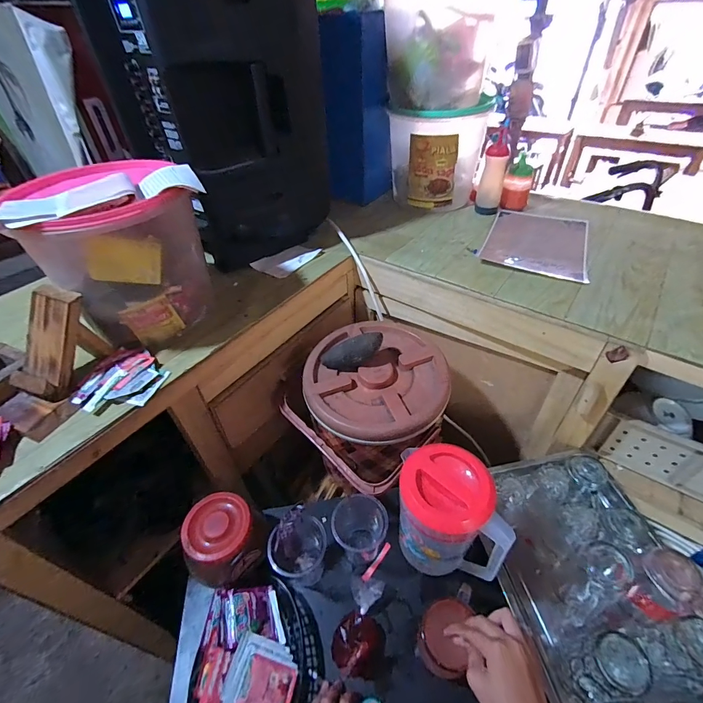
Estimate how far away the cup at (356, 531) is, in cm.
62.4
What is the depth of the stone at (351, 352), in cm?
68.9
